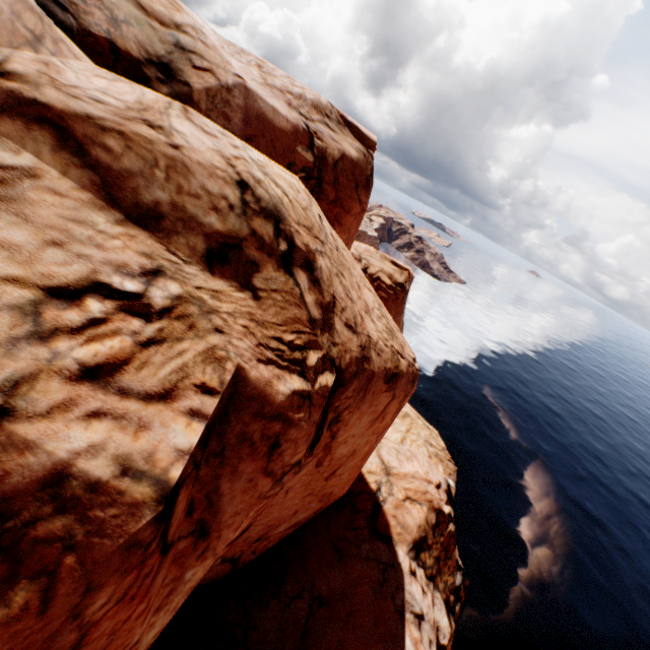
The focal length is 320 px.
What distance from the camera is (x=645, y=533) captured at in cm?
4912

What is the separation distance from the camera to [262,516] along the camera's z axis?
941 centimetres

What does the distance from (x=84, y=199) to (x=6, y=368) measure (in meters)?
2.43

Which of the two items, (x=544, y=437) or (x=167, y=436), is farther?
(x=544, y=437)

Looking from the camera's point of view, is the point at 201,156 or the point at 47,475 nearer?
the point at 47,475

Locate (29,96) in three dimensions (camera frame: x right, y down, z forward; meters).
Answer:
(-3.65, -2.82, 4.02)

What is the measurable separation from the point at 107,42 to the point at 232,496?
8.85m

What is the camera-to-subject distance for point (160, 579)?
4059mm

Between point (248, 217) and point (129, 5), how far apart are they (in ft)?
20.2

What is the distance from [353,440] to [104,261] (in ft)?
28.6

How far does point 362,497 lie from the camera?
15367mm

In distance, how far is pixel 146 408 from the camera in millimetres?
3514

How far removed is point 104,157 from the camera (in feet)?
14.6

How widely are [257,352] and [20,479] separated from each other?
2.98m

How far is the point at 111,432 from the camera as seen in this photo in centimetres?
319

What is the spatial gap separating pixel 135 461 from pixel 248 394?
1.79 m

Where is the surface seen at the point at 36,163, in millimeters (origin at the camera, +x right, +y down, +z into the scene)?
(-3508, -1966, 3945)

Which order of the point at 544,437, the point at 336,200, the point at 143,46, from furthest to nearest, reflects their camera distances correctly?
the point at 544,437 > the point at 336,200 > the point at 143,46

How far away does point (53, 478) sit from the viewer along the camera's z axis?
2.81 meters

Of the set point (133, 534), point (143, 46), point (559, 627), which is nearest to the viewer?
point (133, 534)

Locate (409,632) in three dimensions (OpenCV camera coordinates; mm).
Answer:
(3154, 11425, 12086)

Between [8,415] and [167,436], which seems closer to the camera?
[8,415]

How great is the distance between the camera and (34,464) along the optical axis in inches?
108
